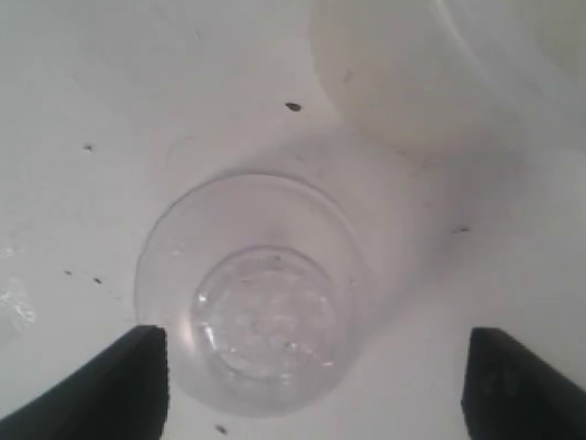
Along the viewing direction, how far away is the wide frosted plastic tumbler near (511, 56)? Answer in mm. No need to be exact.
227
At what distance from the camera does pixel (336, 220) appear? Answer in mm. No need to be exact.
224
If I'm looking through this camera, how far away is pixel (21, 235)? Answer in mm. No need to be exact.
217
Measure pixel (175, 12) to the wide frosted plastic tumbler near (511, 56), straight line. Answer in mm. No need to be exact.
138
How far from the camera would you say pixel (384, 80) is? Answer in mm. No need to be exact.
224
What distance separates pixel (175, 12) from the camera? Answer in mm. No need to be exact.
216
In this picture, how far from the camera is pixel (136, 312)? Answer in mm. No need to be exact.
223
